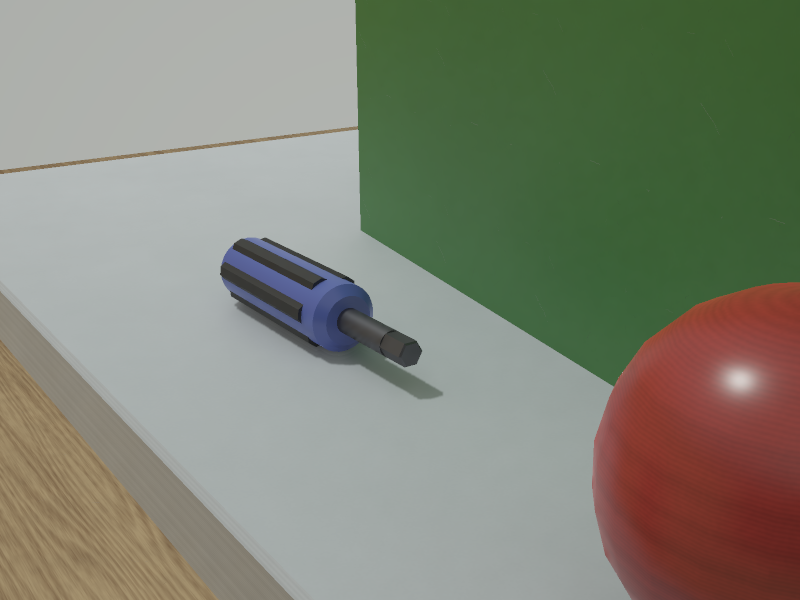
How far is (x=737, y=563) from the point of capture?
151 mm

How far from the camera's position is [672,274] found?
0.898 feet

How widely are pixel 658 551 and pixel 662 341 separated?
0.04m

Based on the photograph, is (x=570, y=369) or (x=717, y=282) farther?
(x=570, y=369)

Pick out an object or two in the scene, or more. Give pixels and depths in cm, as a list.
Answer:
- screwdriver (310, 300): 32.4 cm

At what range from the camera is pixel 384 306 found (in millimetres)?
372

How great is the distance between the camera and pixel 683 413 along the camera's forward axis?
0.525 feet

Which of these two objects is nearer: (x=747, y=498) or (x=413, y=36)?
(x=747, y=498)

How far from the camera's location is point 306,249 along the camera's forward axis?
0.44m

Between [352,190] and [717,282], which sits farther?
[352,190]

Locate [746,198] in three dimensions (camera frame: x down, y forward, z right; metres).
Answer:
(-0.023, 0.245, 0.080)

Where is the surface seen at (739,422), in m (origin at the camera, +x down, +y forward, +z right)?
(0.018, 0.153, 0.049)

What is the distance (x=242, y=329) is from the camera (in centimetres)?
35.3

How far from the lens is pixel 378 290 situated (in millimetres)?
389

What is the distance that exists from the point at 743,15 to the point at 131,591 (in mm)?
1533

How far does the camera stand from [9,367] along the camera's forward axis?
243.4cm

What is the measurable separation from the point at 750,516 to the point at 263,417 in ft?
0.54

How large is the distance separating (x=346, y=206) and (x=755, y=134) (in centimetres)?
28.7
